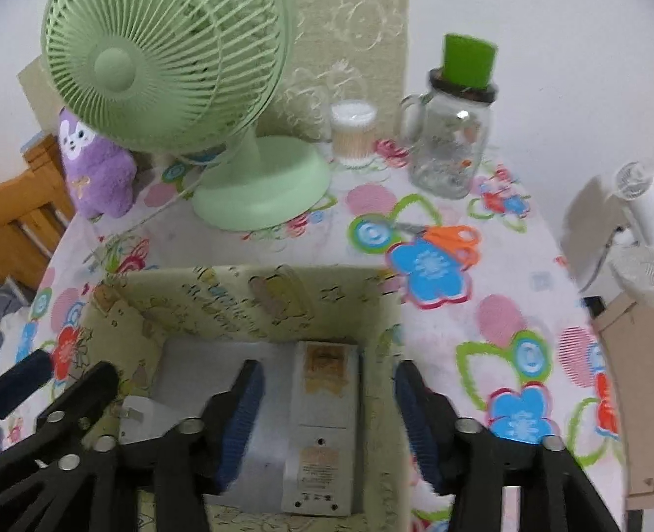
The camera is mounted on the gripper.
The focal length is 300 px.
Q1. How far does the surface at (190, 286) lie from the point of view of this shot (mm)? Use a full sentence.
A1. The range from the camera to the surface at (190, 286) is 172 mm.

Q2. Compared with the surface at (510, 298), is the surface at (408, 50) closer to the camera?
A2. No

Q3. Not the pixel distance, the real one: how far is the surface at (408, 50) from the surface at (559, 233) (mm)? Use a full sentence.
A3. The distance from the surface at (408, 50) to the surface at (559, 233) is 584 mm.

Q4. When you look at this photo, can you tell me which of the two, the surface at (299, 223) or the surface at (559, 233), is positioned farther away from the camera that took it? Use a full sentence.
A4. Between the surface at (299, 223) and the surface at (559, 233), the more distant from the lens is the surface at (559, 233).

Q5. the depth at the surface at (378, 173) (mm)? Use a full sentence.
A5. The range from the camera to the surface at (378, 173) is 366 mm.

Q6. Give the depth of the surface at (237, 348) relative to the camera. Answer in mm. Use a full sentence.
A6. The distance between the lens and the surface at (237, 348) is 224 mm.

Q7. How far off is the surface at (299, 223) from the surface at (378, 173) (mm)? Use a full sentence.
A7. The distance separating the surface at (378, 173) and the surface at (299, 223) is roughly 126 mm.

